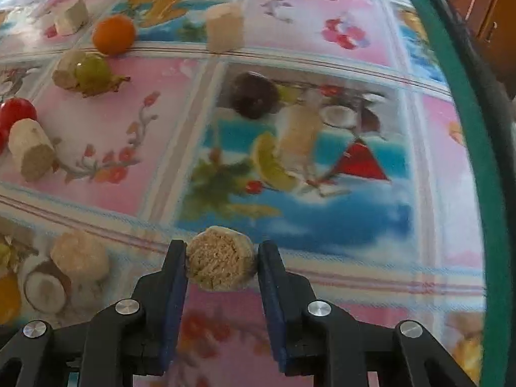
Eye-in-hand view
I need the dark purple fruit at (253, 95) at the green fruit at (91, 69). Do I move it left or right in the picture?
left
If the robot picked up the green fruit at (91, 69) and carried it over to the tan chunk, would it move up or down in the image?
down
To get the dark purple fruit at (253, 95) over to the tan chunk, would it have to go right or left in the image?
left
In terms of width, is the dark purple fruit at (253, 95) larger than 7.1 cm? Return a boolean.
false
